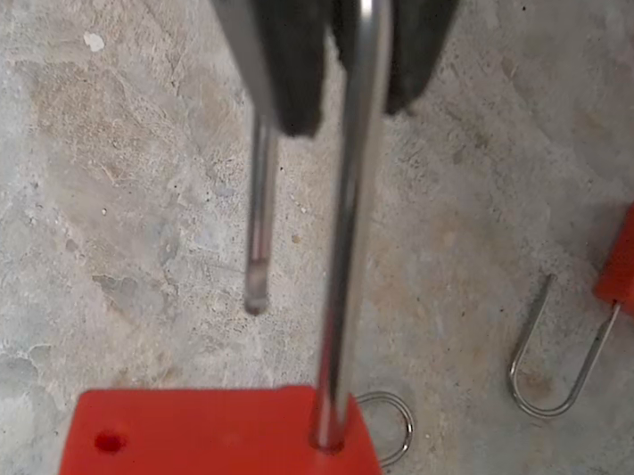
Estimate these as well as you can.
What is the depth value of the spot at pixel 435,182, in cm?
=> 28.4 cm, roughly.
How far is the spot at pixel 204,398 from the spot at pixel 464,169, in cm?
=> roughly 23.0 cm
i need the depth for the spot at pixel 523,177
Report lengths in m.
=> About 0.296 m from the camera.
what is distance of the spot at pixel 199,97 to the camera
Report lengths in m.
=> Somewhere near 0.255 m.
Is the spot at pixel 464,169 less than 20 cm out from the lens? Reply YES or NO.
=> NO
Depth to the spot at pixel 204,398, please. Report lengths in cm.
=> Maybe 7.7 cm.
